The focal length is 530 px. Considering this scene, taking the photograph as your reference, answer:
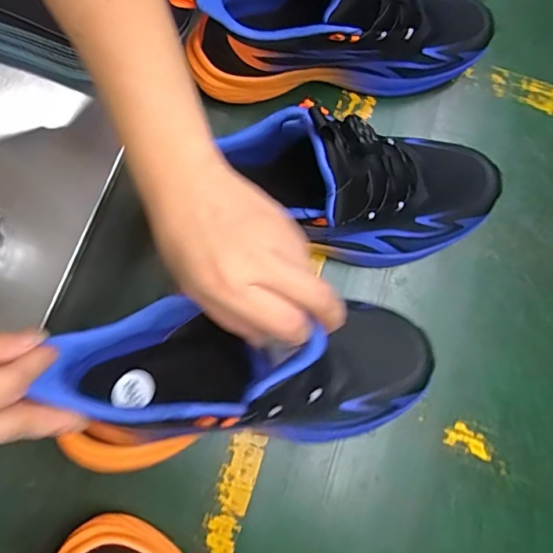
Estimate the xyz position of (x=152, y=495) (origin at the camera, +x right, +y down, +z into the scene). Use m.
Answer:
(-0.096, 0.157, 0.416)

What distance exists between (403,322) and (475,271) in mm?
112

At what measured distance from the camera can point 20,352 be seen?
11.06 inches

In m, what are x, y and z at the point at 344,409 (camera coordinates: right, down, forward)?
(0.038, 0.078, 0.363)

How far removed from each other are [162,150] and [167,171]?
0.01 m

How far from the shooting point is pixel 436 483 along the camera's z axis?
44.9 cm

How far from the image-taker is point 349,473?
0.44 m

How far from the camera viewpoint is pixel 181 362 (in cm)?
39.3

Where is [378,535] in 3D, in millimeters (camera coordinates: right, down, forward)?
(66, 179, 441)

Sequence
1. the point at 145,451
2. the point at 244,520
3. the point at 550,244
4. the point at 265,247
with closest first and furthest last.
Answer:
the point at 265,247, the point at 145,451, the point at 244,520, the point at 550,244

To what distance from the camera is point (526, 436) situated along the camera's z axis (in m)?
0.46

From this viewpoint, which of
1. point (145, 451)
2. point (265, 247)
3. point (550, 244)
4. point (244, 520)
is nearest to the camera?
point (265, 247)

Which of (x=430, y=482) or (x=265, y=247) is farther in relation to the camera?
(x=430, y=482)

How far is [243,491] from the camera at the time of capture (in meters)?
0.43

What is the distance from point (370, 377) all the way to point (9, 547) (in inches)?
11.17

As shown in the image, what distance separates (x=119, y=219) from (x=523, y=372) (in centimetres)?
34.6

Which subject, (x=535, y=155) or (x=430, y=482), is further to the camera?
(x=535, y=155)

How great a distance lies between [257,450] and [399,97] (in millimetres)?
328

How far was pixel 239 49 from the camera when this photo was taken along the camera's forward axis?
0.38 metres

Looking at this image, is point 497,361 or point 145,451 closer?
point 145,451

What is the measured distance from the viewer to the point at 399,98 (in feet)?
1.62

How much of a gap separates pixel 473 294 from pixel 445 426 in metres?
0.10

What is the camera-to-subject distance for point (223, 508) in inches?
16.73
